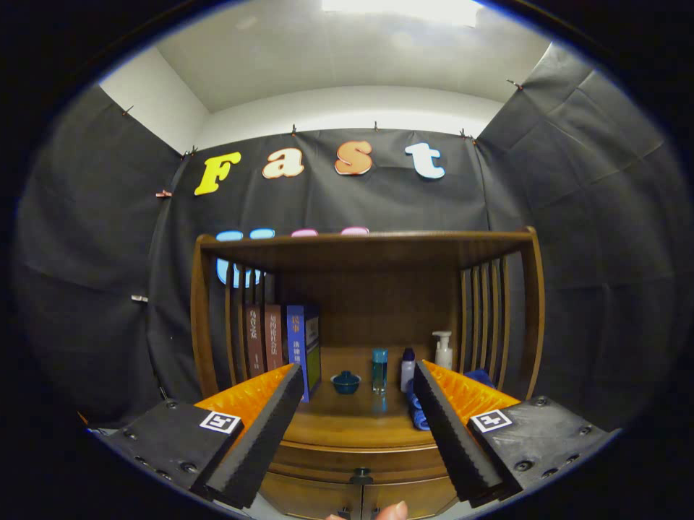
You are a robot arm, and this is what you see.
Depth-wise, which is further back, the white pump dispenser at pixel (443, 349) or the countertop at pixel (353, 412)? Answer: The white pump dispenser.
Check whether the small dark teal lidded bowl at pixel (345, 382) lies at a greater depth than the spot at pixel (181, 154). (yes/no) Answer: no
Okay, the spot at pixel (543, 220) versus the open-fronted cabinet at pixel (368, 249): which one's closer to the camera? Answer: Looks like the open-fronted cabinet at pixel (368, 249).
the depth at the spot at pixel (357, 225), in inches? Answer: I'd say 40.8in.
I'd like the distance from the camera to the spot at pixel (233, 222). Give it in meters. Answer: About 1.082m.
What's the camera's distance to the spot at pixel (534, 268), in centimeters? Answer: I'd estimate 29.1cm.
